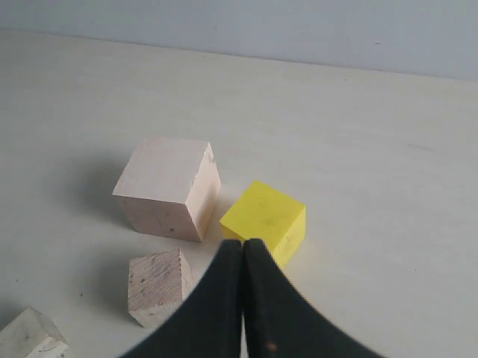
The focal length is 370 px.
- The small wooden cube seen at x=168, y=186 stays where it is. Does the yellow cube seen at x=266, y=214 need to be moved left or right to reach it?
= left
- Going by the photo, to move the medium wooden cube seen at x=32, y=335 to where the yellow cube seen at x=266, y=214 is, would you go right or left?
= right
- Where is the yellow cube seen at x=266, y=214 vertically in the frame compared to the medium wooden cube seen at x=32, y=335, up or down?
= up
